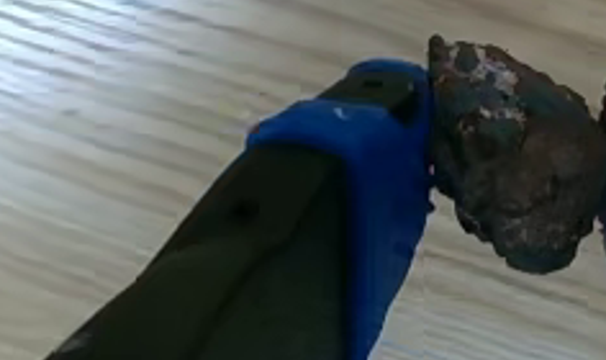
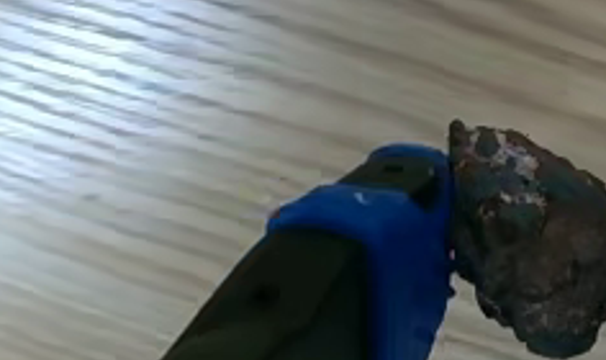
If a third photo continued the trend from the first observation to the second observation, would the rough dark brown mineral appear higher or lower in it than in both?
lower
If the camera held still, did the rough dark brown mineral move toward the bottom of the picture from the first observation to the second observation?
yes
